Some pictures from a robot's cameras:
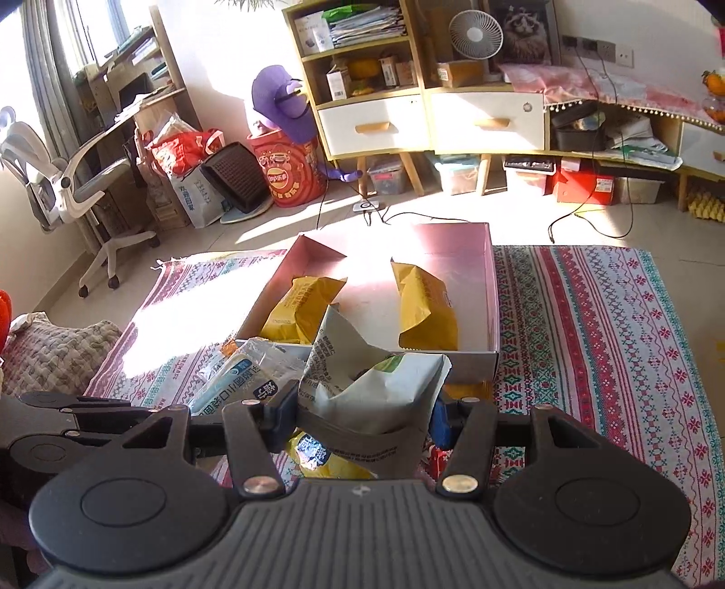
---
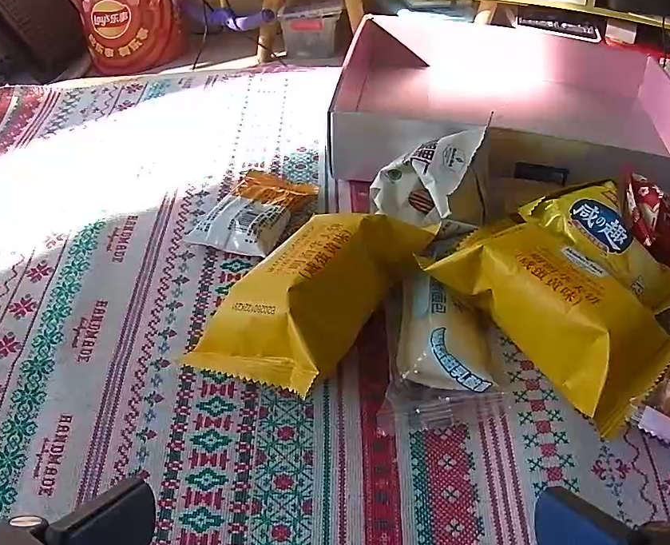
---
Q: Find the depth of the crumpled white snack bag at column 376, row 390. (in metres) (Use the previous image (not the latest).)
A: 0.120 meters
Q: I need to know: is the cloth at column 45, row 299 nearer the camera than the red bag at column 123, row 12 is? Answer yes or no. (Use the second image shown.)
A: yes
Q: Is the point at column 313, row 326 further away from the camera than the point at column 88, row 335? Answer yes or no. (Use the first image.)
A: no
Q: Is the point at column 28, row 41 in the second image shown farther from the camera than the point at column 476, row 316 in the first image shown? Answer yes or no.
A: yes
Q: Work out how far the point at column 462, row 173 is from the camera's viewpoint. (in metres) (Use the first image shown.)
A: 1.090 meters
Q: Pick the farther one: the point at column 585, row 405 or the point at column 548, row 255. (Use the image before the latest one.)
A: the point at column 548, row 255
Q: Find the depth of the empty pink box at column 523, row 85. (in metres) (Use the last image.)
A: 0.467 meters
